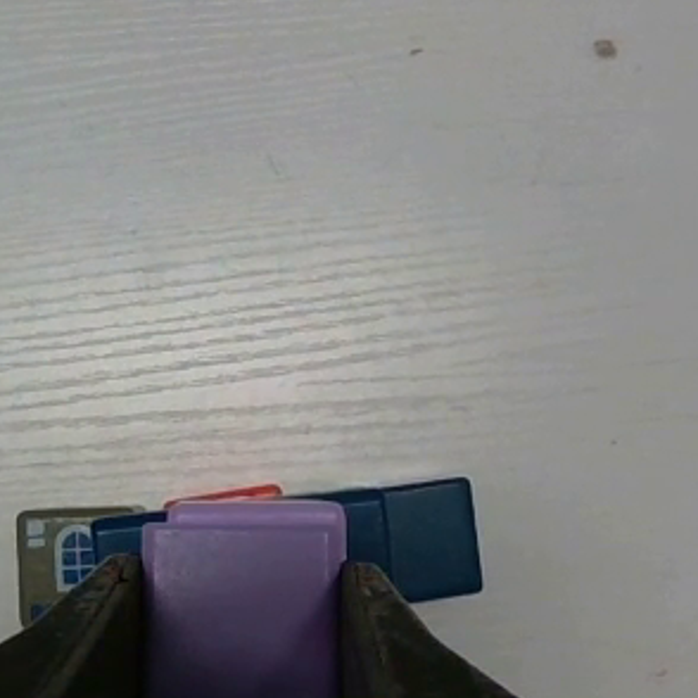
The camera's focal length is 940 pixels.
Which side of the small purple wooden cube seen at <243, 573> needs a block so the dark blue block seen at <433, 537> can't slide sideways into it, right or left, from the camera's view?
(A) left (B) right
B
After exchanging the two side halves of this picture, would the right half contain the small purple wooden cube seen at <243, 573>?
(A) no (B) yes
B
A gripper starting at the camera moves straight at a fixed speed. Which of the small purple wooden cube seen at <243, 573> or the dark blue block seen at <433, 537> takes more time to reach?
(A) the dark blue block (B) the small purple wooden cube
A
